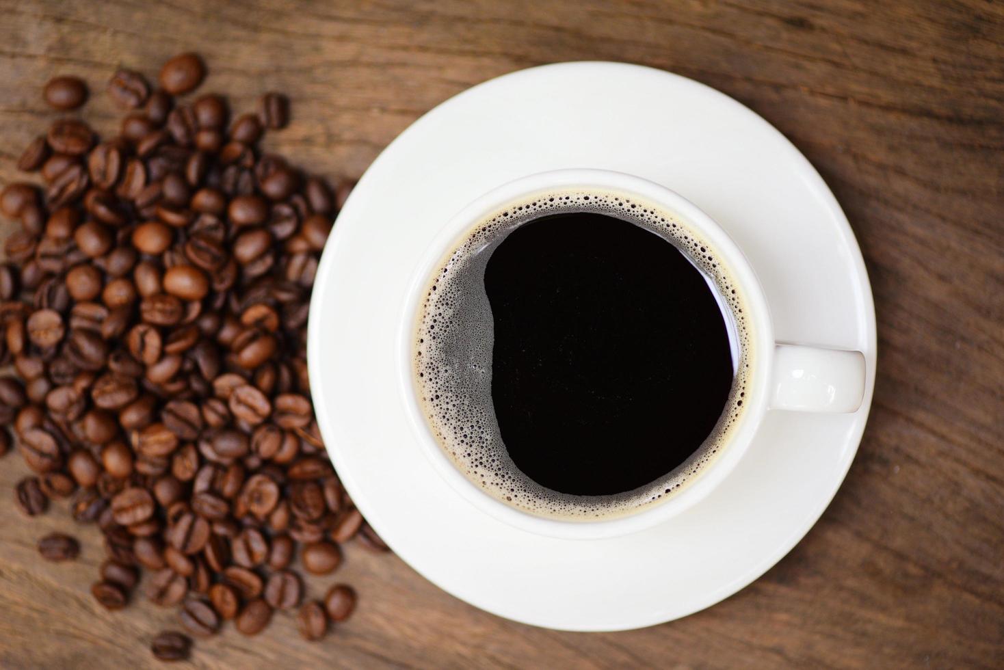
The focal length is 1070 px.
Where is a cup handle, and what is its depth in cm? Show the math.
Location: (816, 379)
Endpoints: (771, 377), (864, 382)
Size in pixels = √((864 − 771)² + (382 − 377)²) = 93 px
True size ≈ 2.1 cm
Depth = focal length × true size ÷ size in pixels = 1070 × 2.1 ÷ 93 = 24.2 cm
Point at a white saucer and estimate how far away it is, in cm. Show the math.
Location: (650, 150)
Endpoints: (557, 628), (617, 66)
Size in pixels = √((617 − 557)² + (628 − 66)²) = 565 px
True size ≈ 15.2 cm
Depth = focal length × true size ÷ size in pixels = 1070 × 15.2 ÷ 565 = 28.8 cm
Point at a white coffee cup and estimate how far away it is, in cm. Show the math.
Location: (767, 361)
Endpoints: (401, 321), (864, 389)
Size in pixels = √((864 − 401)² + (389 − 321)²) = 468 px
True size ≈ 11.1 cm
Depth = focal length × true size ÷ size in pixels = 1070 × 11.1 ÷ 468 = 25.4 cm
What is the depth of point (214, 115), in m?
0.34
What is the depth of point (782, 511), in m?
0.29
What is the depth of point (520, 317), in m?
0.28
